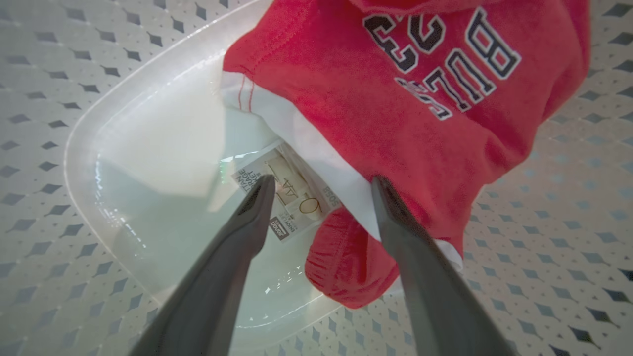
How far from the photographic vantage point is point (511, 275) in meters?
0.14

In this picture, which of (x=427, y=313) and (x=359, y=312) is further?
(x=359, y=312)

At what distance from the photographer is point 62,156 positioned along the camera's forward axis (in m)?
0.11

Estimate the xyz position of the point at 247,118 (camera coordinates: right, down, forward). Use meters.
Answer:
(-0.044, -0.034, 0.155)

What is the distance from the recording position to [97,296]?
0.372ft

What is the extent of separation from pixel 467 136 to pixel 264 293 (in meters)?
0.17

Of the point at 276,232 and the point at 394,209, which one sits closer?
the point at 394,209

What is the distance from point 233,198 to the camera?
16.5 cm

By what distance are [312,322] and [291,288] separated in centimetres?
3.0

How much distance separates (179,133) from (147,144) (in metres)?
0.02

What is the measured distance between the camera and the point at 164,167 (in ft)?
0.49

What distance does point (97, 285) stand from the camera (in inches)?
4.56

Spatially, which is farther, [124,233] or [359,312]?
[359,312]

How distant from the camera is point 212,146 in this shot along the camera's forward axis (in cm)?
15.7

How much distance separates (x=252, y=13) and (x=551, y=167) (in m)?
0.20

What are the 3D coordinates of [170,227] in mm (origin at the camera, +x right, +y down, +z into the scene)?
(-95, 37, 156)

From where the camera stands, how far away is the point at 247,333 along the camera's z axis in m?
0.18

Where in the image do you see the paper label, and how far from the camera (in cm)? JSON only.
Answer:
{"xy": [285, 190], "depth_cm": 17.2}
